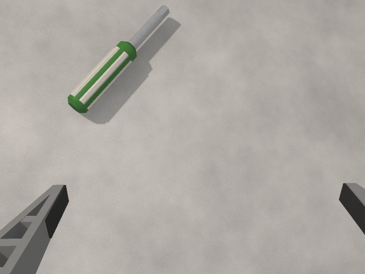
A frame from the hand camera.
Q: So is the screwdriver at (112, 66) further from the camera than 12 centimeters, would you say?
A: Yes.
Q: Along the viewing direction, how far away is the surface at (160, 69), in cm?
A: 26.8
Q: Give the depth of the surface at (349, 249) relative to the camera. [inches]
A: 10.8
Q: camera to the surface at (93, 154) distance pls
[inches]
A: 9.5
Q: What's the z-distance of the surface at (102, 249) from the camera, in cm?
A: 22.8
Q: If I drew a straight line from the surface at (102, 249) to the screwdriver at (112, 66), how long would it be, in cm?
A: 13.4
